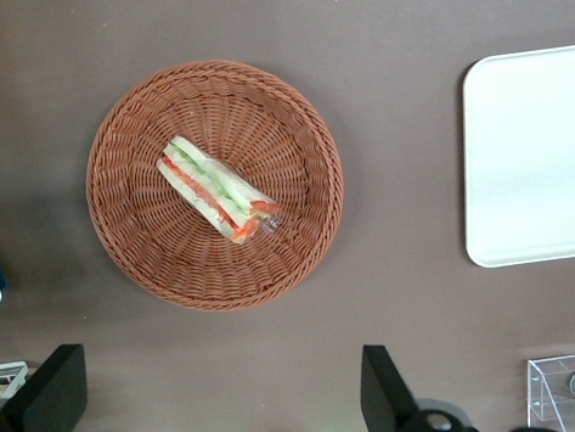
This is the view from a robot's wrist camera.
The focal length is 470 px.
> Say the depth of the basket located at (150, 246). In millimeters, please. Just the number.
584
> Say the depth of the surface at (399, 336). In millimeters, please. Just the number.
666
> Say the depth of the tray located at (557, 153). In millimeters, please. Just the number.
597
